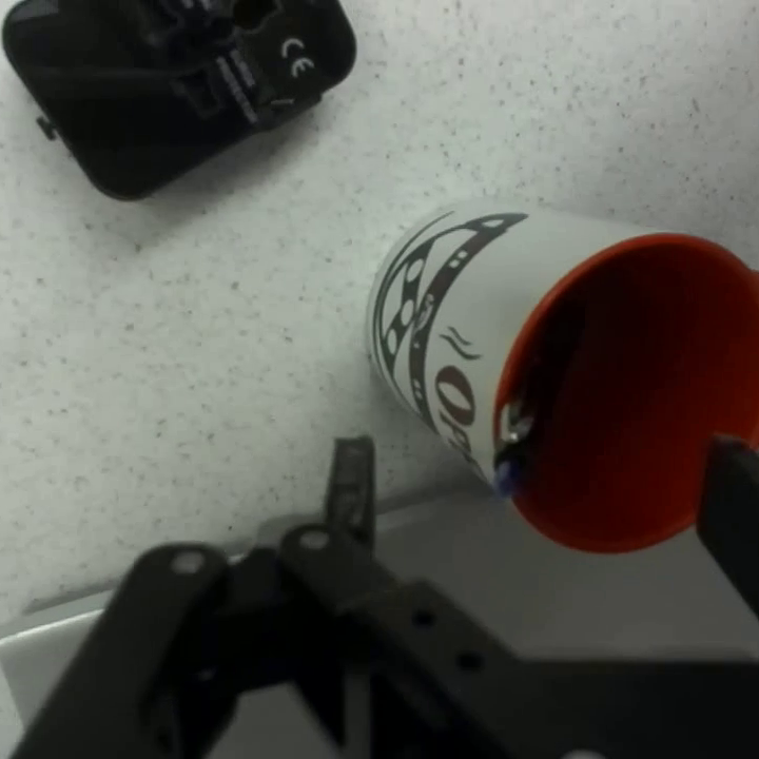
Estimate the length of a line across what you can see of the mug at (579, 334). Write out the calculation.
True size ~ 6.8 cm
Edges: (502, 487), (636, 225)
Size in the image = sqrt((636 - 502)**2 + (487 - 225)**2) = 294 px
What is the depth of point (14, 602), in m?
0.25
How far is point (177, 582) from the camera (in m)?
0.11
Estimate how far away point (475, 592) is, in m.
0.29
